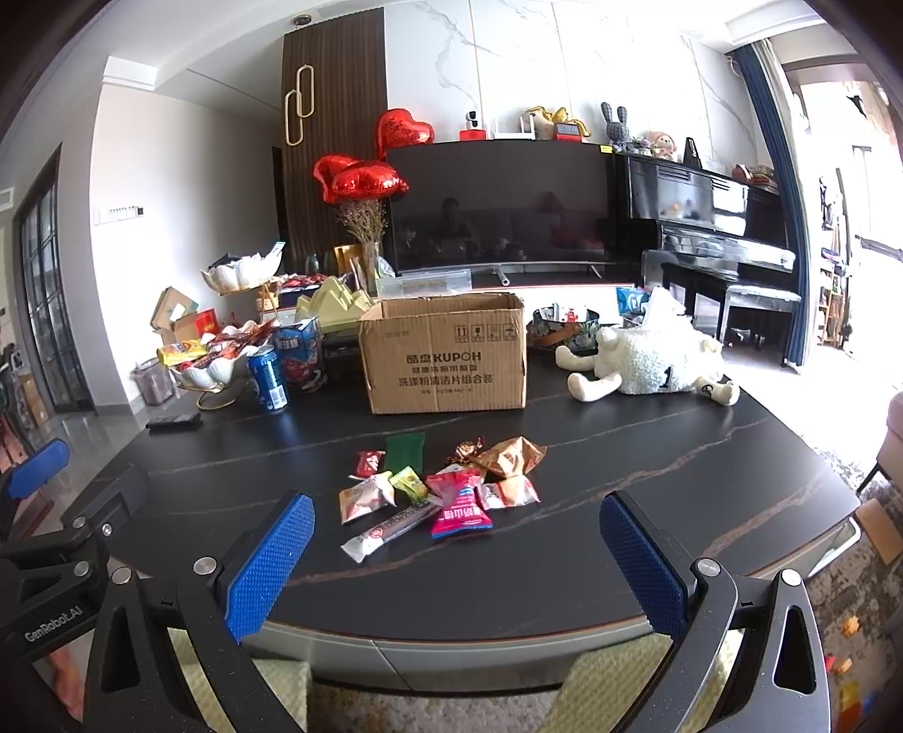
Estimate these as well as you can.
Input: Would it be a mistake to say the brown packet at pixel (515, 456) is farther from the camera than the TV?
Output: Yes
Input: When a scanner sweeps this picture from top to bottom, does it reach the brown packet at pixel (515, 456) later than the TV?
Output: Yes
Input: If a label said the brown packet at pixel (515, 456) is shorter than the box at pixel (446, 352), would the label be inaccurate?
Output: No
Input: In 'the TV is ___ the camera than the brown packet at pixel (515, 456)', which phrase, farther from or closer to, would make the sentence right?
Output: Farther from
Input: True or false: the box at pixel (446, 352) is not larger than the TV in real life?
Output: True
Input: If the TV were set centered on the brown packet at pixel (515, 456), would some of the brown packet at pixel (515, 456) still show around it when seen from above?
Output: No
